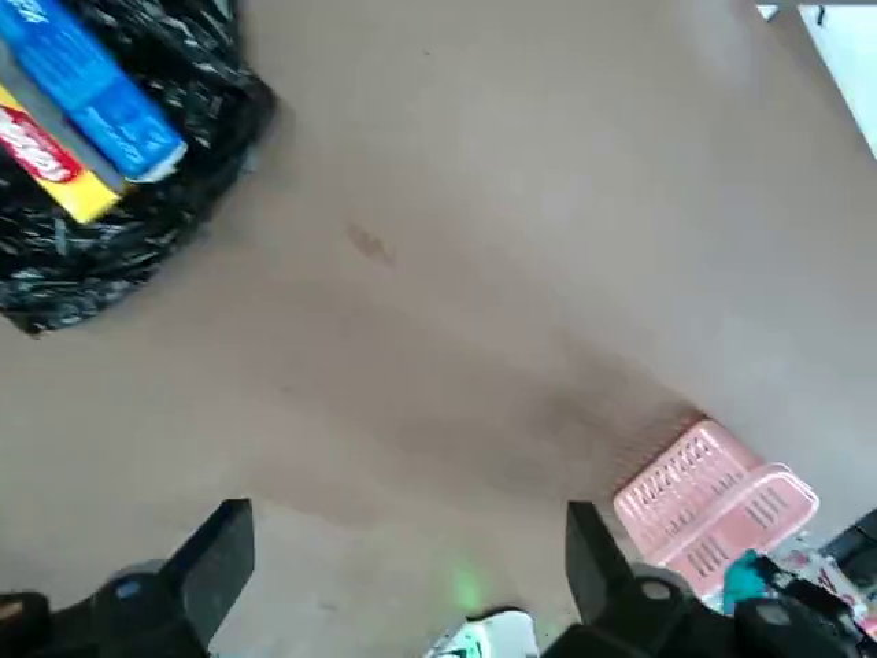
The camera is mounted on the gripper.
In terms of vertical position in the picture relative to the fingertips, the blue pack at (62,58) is further up.
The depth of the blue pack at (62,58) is 0.377m.
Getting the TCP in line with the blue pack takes 0.266m left and 0.220m up.
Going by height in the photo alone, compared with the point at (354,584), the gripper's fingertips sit higher.
